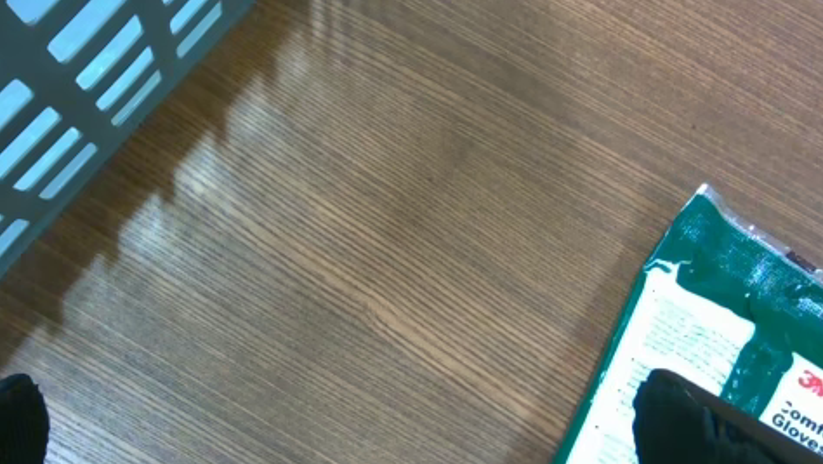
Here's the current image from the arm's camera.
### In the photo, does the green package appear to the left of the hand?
No.

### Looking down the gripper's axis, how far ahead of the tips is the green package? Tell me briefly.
The approach-axis offset between the TCP and the green package is 137 mm.

